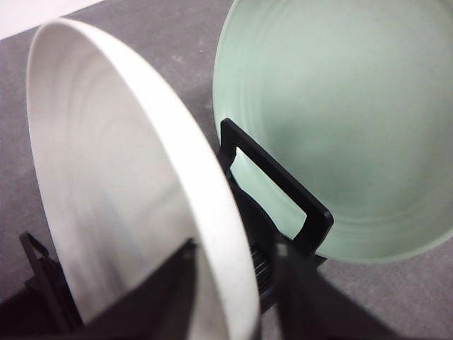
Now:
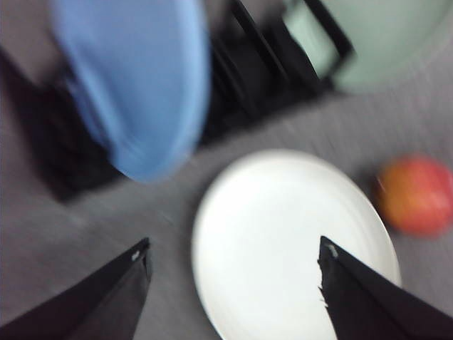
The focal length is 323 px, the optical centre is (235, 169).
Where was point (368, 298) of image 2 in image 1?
on the gripper
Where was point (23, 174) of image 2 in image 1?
out of view
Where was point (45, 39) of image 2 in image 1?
out of view
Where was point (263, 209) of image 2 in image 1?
out of view
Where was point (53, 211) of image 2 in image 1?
out of view
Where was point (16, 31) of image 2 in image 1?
out of view
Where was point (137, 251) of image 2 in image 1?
on the gripper
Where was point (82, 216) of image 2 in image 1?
out of view
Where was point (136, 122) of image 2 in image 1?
out of view
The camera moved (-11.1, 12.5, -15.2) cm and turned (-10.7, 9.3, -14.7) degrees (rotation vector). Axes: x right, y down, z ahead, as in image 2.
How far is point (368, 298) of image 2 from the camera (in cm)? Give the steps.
Same point in image 1: it moves with the camera, so can't triangulate
Depth ≈ 8.6 cm
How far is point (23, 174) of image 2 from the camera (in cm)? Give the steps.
Same point in image 1: out of view, so can't triangulate
Depth ≈ 30.0 cm
